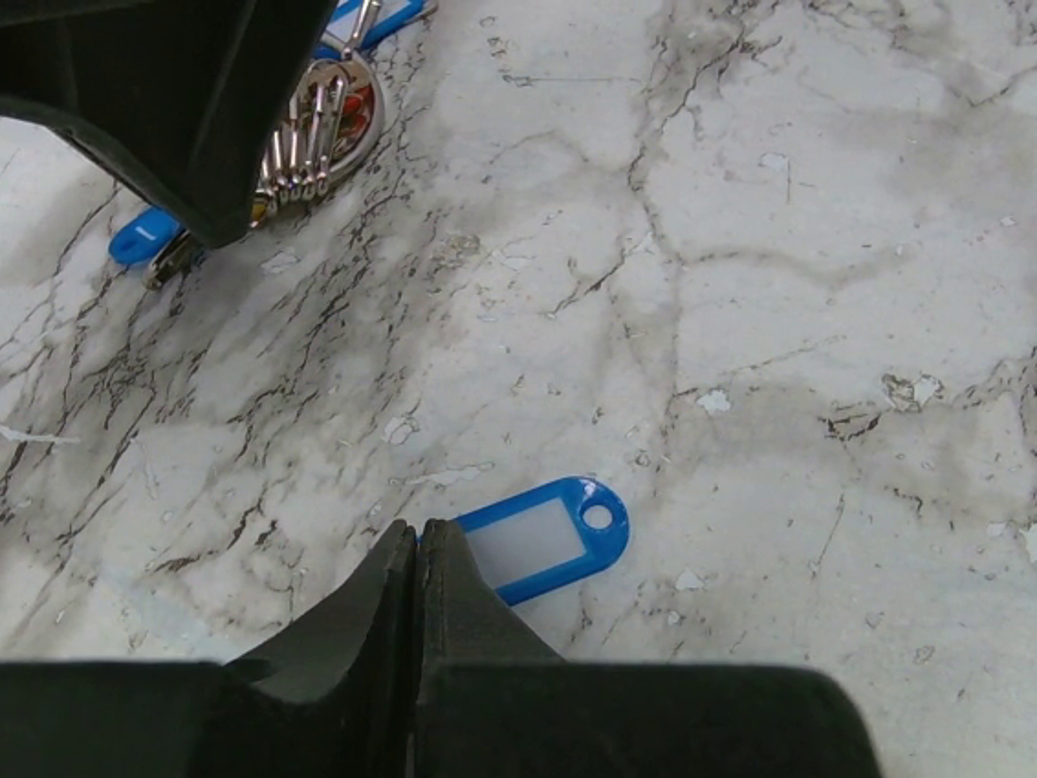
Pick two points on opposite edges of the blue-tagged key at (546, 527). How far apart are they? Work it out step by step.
Actual size ≈ 2.2 cm
Edges: (532, 489), (568, 585)
Size in pixels = √((568 - 532)² + (585 - 489)²) = 103 px
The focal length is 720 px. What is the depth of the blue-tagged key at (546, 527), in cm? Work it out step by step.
Depth = focal length · actual size / size in pixels = 720 · 2.2 / 103 = 15.4 cm
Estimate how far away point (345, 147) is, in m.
0.217
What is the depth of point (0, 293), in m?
0.211
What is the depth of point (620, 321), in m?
0.178
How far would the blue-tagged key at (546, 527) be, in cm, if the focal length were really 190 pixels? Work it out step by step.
Depth = focal length · actual size / size in pixels = 190 · 2.2 / 103 = 4.1 cm
